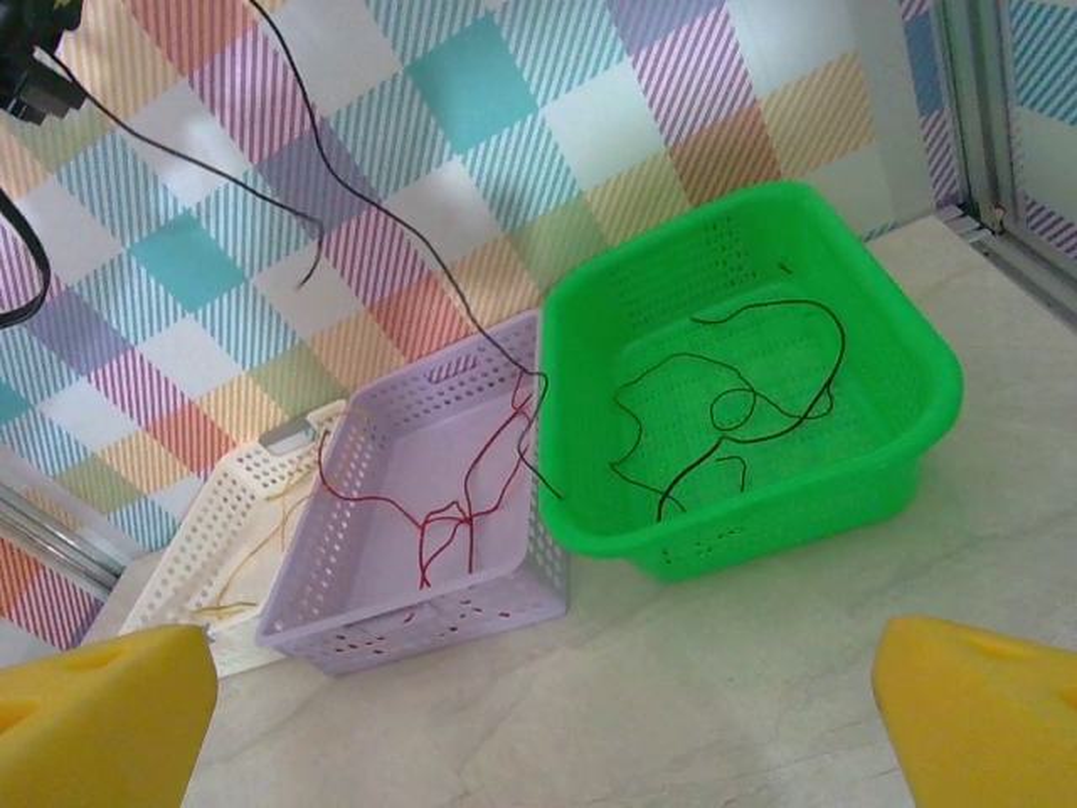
hey, in this photo is the white basket @ (x=233, y=514) on the left or right side of the green basket @ (x=771, y=244)?

Left

In the image, to move the white basket @ (x=233, y=514) to the green basket @ (x=771, y=244), is the direction down or up?

Up

Quick one: the green basket @ (x=771, y=244) wider than 40cm? Write 1 for yes and 0 for no.

0

